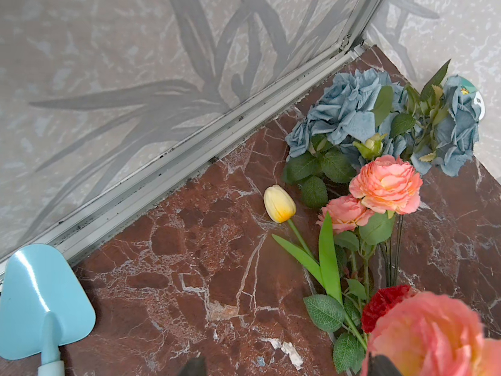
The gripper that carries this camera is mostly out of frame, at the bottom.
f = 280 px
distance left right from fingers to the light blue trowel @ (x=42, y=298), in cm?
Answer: 21.9 left
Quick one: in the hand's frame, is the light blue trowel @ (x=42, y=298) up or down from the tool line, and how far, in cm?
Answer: 8.7 down
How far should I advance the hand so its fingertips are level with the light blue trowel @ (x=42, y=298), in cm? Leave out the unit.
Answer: 12.7
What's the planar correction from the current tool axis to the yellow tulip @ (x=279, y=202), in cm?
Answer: 1.0 left, 5.3 down
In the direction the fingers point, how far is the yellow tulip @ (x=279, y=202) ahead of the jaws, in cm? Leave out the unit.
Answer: 24.2
